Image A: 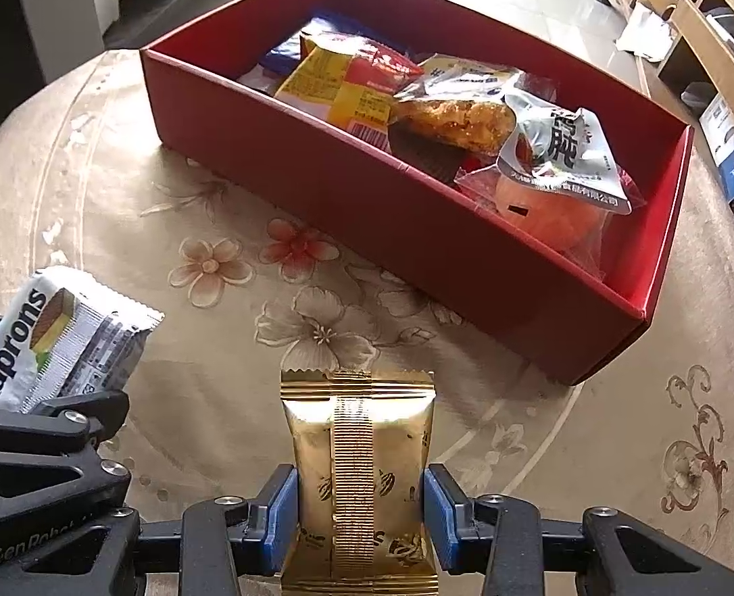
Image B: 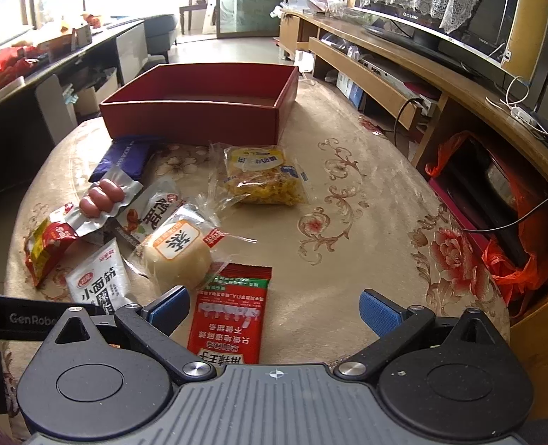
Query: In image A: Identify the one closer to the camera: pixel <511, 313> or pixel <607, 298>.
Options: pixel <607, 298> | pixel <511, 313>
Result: pixel <607, 298>
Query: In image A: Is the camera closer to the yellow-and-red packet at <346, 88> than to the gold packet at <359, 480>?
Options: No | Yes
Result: No
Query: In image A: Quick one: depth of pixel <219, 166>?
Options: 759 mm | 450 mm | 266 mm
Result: 266 mm
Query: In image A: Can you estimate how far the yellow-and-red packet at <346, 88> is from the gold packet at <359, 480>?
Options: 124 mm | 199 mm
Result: 199 mm
